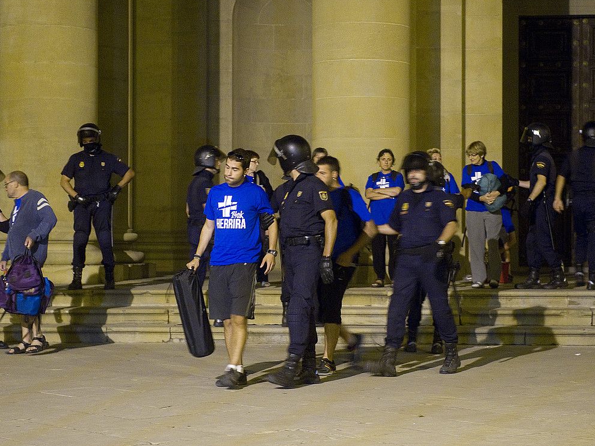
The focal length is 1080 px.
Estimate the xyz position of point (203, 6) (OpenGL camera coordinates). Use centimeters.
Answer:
(-160, 367, -1826)

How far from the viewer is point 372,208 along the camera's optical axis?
1327cm

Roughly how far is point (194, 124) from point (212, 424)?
1131 cm

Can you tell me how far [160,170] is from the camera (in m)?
17.9

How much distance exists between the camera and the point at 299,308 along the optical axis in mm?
9102

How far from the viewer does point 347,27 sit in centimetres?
1377

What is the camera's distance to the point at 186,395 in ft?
28.0

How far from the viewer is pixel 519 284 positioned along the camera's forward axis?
13.4m

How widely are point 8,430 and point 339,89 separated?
7834 mm

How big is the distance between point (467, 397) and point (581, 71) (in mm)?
11164

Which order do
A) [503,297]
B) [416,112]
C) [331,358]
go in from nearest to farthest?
[331,358] → [503,297] → [416,112]

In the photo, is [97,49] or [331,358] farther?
[97,49]

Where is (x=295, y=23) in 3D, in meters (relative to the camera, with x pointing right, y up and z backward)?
(-0.04, 3.42, -18.45)

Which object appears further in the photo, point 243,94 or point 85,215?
point 243,94

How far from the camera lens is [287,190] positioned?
10.6 metres

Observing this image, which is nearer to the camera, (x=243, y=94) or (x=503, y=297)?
(x=503, y=297)

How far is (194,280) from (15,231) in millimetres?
2899

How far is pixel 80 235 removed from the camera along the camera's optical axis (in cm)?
1299

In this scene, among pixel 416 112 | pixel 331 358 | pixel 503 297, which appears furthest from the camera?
pixel 416 112

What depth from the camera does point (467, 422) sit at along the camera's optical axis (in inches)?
287

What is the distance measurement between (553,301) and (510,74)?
6772 millimetres

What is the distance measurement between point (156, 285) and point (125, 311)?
4.90 ft

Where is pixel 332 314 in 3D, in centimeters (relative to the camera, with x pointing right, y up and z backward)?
(33, -84, -985)
